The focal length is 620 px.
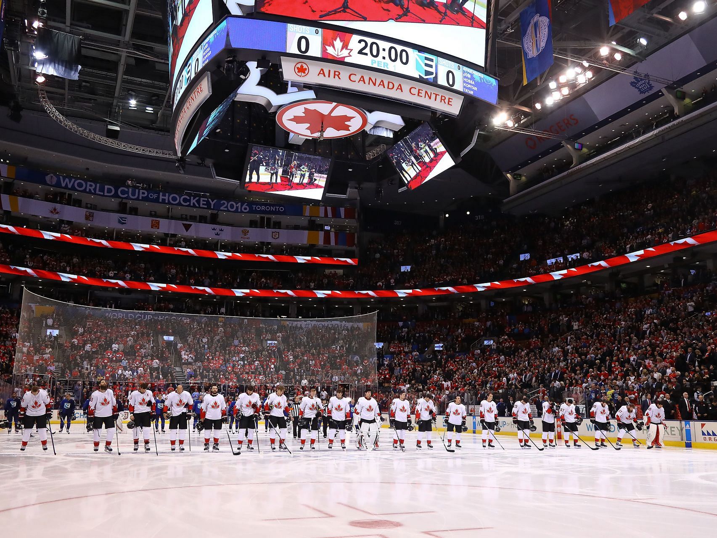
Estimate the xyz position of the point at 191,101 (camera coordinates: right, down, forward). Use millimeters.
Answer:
(-3720, -3738, 13840)

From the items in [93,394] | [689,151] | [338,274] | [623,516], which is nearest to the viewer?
[623,516]

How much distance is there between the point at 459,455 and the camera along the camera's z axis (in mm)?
18105

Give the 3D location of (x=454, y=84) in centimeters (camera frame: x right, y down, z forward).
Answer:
(204, -391, 1325)

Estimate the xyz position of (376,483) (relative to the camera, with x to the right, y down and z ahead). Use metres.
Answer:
(0.30, 3.63, 10.52)

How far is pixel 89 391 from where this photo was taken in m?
24.7

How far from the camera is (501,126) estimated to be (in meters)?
32.0

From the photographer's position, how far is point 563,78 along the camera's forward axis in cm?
2656

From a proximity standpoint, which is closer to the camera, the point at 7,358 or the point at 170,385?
the point at 170,385

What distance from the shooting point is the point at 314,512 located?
7.28 m

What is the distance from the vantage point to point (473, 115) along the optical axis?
1491cm

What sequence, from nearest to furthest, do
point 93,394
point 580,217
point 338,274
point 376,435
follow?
point 93,394, point 376,435, point 580,217, point 338,274

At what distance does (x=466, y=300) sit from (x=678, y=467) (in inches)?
1367

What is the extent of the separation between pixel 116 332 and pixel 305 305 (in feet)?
94.7

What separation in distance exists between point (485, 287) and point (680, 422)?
21.7m

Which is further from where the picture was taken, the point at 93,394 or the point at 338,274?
the point at 338,274

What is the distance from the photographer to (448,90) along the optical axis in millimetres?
13129

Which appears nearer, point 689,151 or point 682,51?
point 682,51

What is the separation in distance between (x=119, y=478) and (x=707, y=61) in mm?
28380

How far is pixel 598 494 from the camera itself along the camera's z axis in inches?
368

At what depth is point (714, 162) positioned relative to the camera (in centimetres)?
3516

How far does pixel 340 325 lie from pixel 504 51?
14333 mm

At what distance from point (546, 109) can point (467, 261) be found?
51.4ft
